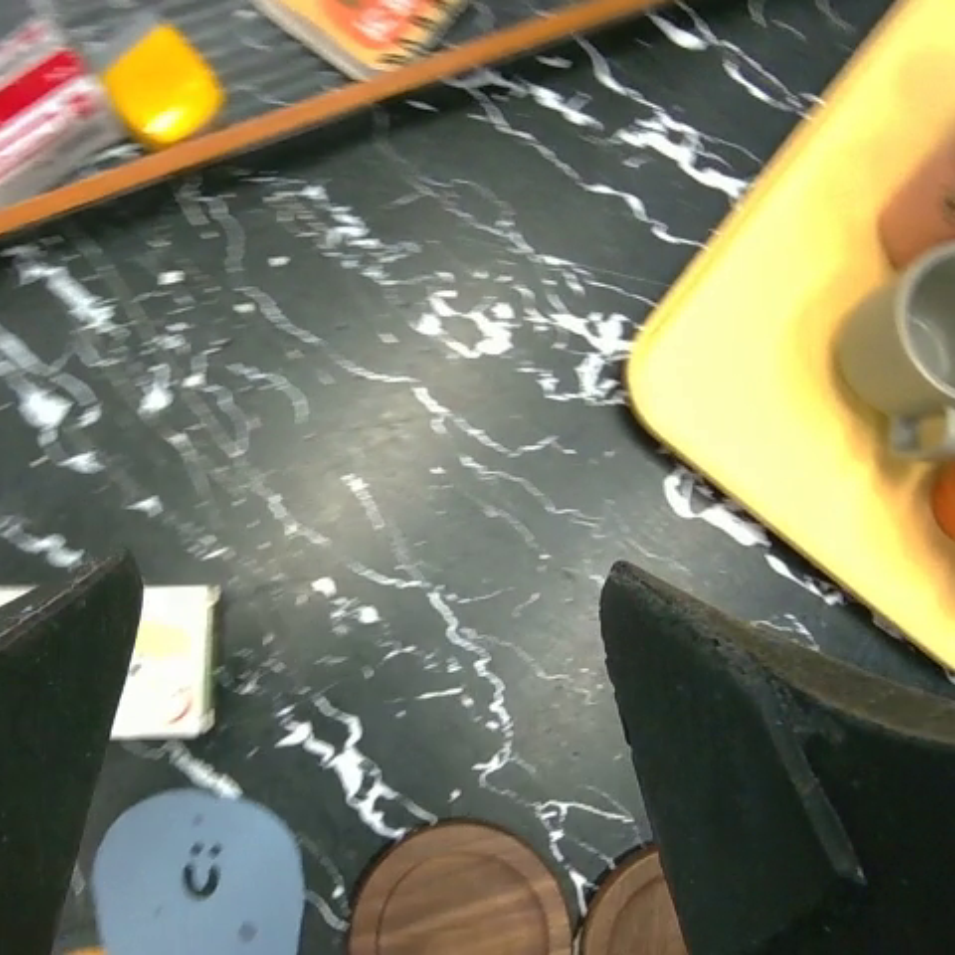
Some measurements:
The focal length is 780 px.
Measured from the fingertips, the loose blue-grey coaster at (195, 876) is 22.4 cm away.
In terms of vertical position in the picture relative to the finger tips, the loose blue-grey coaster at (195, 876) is further down.
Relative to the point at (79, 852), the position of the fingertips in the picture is higher.
